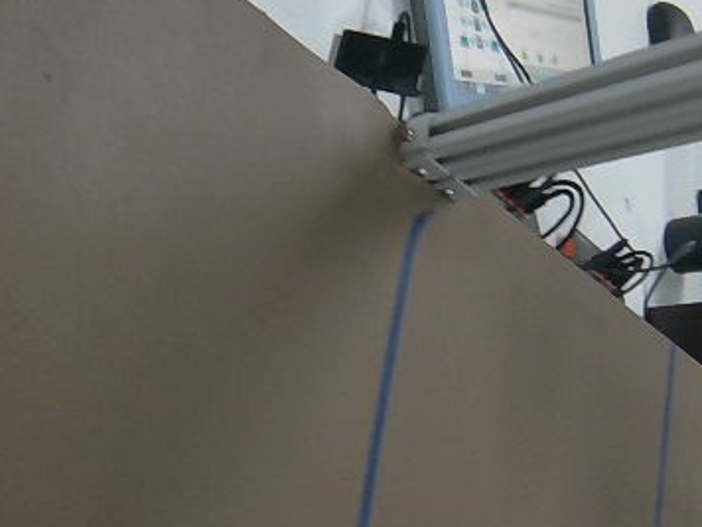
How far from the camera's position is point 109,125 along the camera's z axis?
18.63 inches

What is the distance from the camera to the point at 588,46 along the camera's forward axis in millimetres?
1031

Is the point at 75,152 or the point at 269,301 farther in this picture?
the point at 269,301

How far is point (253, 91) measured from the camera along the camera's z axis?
1.810 feet

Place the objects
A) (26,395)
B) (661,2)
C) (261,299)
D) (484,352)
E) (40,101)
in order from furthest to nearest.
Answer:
(661,2) > (484,352) > (261,299) > (40,101) > (26,395)

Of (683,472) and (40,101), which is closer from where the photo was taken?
(40,101)

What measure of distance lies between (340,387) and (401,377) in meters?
0.060

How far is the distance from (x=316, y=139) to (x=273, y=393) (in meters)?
0.165

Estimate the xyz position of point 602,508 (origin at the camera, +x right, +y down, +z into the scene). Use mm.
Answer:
(216, 210, 788)

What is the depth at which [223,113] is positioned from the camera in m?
0.532

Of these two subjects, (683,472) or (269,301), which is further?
(683,472)

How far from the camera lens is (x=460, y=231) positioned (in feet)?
2.261

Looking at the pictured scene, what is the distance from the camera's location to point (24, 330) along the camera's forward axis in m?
0.422

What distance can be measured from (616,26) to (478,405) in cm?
65.0

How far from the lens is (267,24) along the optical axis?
56.7 centimetres

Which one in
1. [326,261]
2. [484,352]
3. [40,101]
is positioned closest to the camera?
[40,101]

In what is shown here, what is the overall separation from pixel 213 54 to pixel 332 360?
19.6cm

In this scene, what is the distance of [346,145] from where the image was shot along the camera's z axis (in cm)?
60.6

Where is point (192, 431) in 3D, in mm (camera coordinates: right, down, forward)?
(-85, 90, 484)

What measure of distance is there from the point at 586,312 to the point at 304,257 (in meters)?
0.341

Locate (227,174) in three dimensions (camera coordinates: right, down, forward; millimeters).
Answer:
(-71, -51, 529)

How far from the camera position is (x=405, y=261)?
636mm

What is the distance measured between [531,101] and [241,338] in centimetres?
23.0
